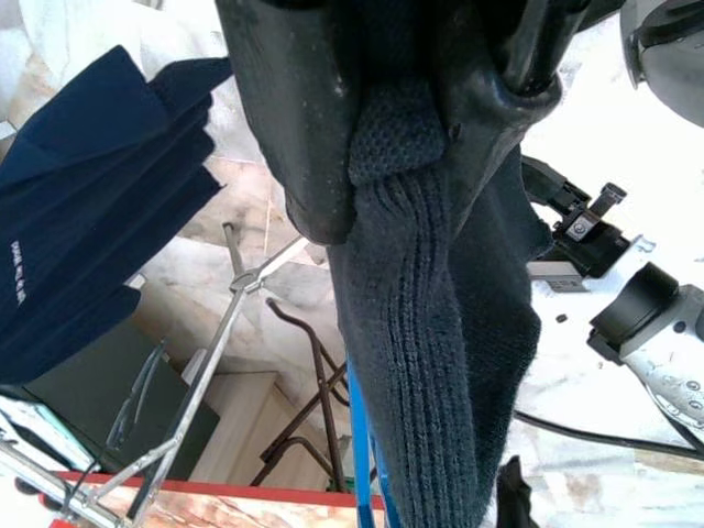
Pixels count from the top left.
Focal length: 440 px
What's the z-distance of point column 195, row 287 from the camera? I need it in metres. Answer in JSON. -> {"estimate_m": 1.456}
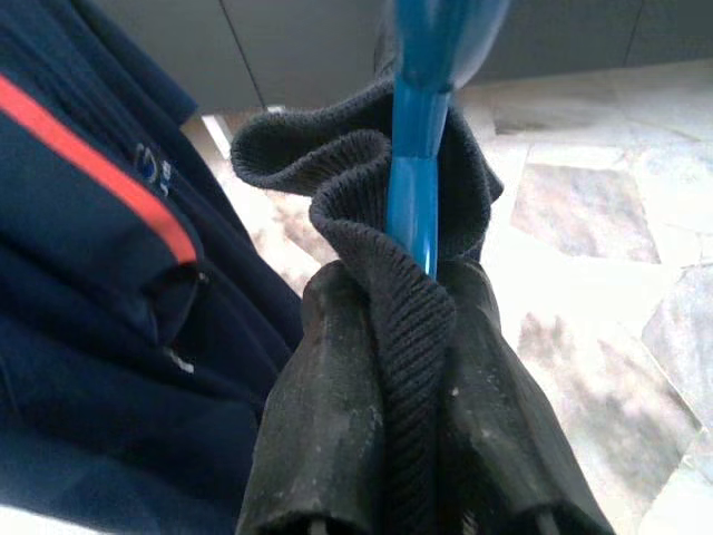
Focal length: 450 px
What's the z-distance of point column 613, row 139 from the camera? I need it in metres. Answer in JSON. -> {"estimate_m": 1.036}
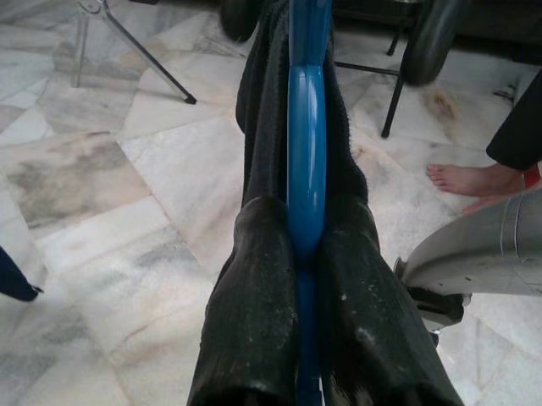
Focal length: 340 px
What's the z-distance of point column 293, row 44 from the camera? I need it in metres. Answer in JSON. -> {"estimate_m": 0.083}
